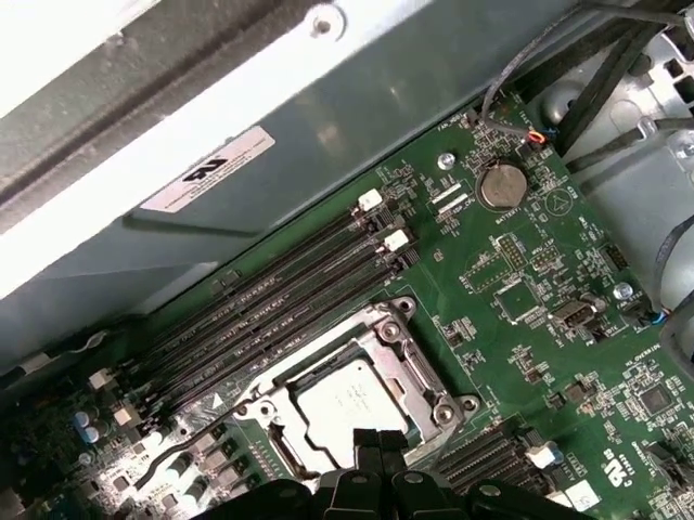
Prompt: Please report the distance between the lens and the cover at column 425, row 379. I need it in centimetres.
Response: around 19.6 cm

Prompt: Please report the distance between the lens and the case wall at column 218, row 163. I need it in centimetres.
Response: around 9.1 cm

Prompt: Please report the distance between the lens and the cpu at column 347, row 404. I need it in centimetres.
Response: around 19.8 cm

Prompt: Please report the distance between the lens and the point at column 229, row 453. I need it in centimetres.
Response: around 20.8 cm

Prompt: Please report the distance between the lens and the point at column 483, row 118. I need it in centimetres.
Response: around 18.1 cm

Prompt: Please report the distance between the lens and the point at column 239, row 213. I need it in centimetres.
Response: around 14.1 cm

